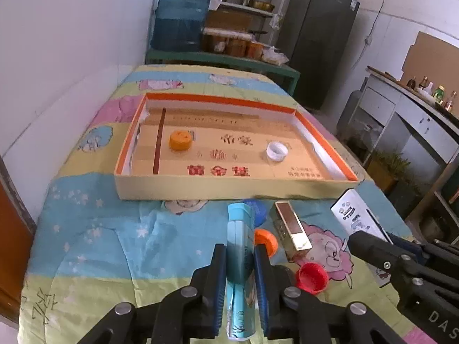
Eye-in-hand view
Depth comparison of the white cap seen at <277, 150> and the orange lid seen at <181, 140>: the farther is the white cap.
The breadth of the orange lid seen at <181, 140> is about 31 mm.
Of the teal flat box seen at <240, 247> and the gold rectangular case seen at <293, 230>, the more remote from the camera is the gold rectangular case.
The z-distance from the camera to the red cap seen at <312, 277> is 183 mm.
